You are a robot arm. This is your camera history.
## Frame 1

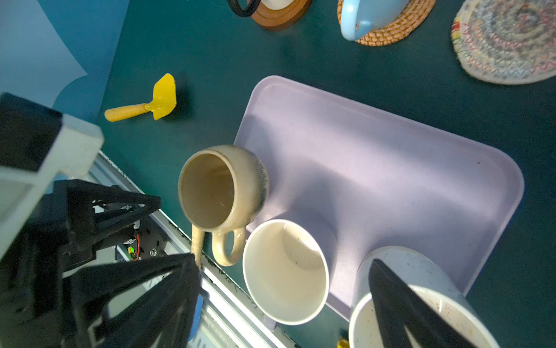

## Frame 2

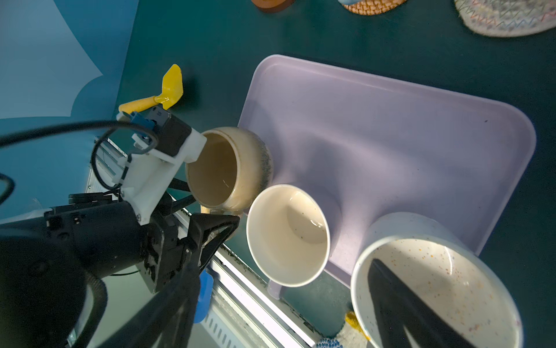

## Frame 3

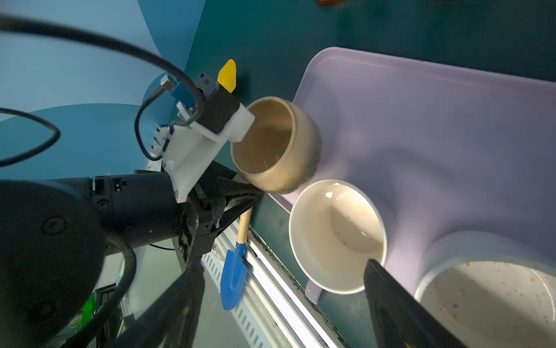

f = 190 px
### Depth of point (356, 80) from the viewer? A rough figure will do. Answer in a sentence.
The depth of point (356, 80) is 254 millimetres.

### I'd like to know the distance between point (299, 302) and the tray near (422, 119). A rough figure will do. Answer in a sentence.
The Euclidean distance from point (299, 302) to the tray near (422, 119) measures 265 millimetres.

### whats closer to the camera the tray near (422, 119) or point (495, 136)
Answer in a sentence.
Checking the tray near (422, 119) against point (495, 136), the one with less depth is point (495, 136).

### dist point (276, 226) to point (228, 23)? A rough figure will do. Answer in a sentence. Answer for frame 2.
As the crow flies, point (276, 226) to point (228, 23) is 328 millimetres.

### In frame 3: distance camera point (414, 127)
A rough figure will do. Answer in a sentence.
The z-distance from the camera to point (414, 127) is 211 millimetres.

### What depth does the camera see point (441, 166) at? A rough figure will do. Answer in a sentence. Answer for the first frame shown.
Point (441, 166) has a depth from the camera of 205 millimetres.

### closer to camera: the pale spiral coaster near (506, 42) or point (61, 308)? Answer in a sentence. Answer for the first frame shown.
Between the pale spiral coaster near (506, 42) and point (61, 308), the one more in the foreground is point (61, 308).

